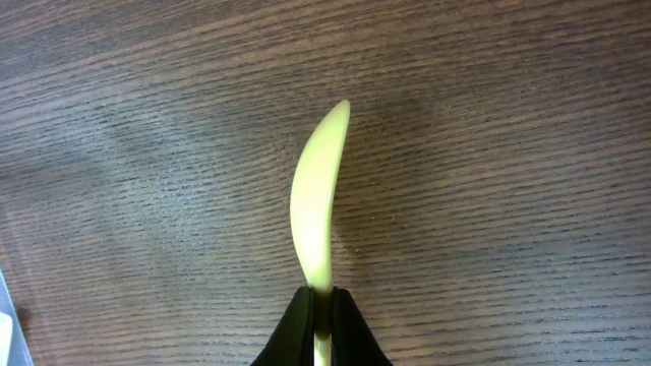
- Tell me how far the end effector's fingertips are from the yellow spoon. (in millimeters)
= 39
